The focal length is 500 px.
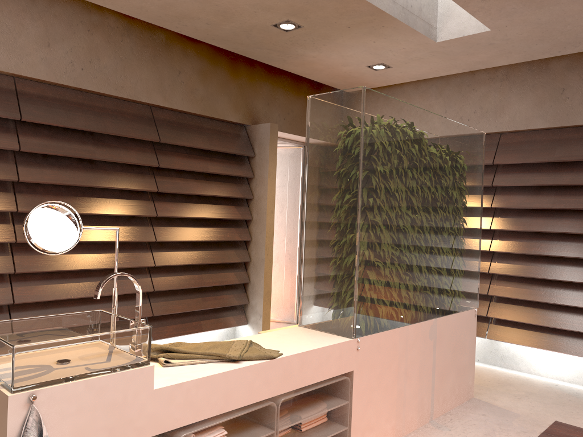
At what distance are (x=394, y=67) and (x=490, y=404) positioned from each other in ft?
9.05

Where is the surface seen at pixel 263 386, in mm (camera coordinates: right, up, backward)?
(-108, -653, -1966)

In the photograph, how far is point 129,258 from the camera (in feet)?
12.2

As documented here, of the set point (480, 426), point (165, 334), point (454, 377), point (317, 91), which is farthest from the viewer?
point (317, 91)

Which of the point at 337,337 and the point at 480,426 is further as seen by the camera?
the point at 480,426

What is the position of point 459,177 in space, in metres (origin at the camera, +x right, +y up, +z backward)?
(1.06, 0.26, -3.17)

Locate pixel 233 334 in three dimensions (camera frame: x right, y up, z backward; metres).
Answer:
(-0.54, -1.07, -4.65)

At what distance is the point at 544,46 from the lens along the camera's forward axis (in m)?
3.70

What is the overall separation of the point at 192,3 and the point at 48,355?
8.23ft

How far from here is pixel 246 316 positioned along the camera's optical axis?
4.57 meters

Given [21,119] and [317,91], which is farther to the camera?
[317,91]

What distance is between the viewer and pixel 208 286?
4.22m

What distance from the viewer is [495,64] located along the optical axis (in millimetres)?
4150

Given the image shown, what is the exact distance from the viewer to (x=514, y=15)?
3.17 meters

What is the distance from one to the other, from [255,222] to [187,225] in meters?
0.68

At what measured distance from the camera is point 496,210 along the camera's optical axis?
4432 mm

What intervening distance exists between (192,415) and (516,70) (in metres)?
3.97

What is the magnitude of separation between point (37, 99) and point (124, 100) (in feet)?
2.18

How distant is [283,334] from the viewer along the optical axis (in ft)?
8.00

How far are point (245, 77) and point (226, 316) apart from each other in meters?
2.13

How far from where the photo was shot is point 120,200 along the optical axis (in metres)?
3.67

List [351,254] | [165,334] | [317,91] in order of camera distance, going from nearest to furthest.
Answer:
[351,254] < [165,334] < [317,91]

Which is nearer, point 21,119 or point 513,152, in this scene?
point 21,119
